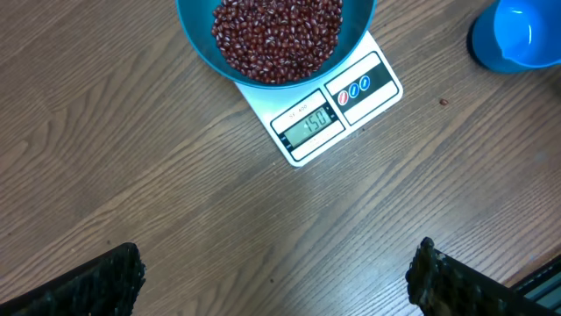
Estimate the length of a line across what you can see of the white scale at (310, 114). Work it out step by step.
True span ≈ 15.3 cm
Edges: (265, 127), (381, 50)
Apparent span = √((381 - 265)² + (127 - 50)²) = 139 px
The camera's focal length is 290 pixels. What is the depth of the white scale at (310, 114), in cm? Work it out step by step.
Depth = focal length · true span / apparent span = 290 · 15.3 / 139 = 31.9 cm
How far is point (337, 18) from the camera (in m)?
0.284
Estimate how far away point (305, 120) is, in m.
0.322
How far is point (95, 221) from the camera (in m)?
0.353
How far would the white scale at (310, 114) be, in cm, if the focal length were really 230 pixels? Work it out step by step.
Depth = focal length · true span / apparent span = 230 · 15.3 / 139 = 25.3 cm
